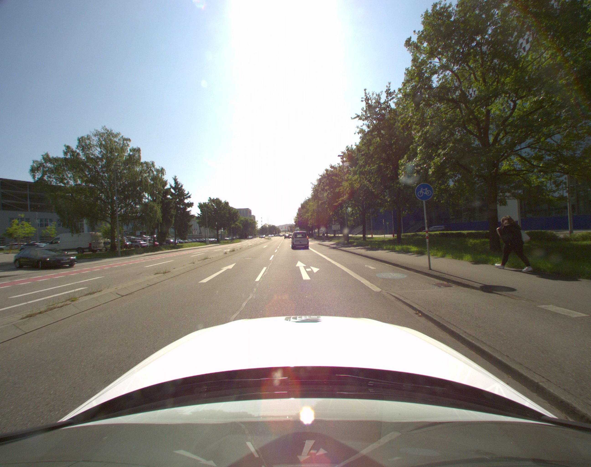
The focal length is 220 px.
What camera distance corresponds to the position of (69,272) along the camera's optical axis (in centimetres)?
1250

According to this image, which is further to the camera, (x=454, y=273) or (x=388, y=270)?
(x=388, y=270)

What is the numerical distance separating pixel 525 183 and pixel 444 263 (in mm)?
10553

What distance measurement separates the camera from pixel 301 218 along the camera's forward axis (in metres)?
79.8

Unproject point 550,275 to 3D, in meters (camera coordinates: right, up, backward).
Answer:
(6.41, -1.09, -5.65)

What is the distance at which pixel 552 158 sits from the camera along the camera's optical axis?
1165 centimetres

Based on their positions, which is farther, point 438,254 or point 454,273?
point 438,254

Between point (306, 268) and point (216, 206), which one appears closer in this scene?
point (306, 268)

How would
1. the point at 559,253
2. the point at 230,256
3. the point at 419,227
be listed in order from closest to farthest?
1. the point at 559,253
2. the point at 230,256
3. the point at 419,227

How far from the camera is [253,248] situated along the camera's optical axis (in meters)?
25.7

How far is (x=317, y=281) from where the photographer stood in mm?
6824

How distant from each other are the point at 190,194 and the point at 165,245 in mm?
10571

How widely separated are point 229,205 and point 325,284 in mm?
70847

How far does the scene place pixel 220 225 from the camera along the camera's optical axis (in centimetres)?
6887

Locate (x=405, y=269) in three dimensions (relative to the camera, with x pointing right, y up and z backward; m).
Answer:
(4.04, -1.41, -8.46)

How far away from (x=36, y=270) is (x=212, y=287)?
1738 centimetres

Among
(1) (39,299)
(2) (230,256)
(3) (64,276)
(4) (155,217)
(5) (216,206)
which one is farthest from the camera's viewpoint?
(5) (216,206)

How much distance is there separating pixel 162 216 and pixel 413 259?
36.1 metres

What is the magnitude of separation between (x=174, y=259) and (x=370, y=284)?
15.3m

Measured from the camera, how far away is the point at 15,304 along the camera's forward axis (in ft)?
18.4

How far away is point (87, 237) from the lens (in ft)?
88.0

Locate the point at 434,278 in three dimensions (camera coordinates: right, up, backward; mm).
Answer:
(4075, -1381, -6658)

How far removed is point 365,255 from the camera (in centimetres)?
1317
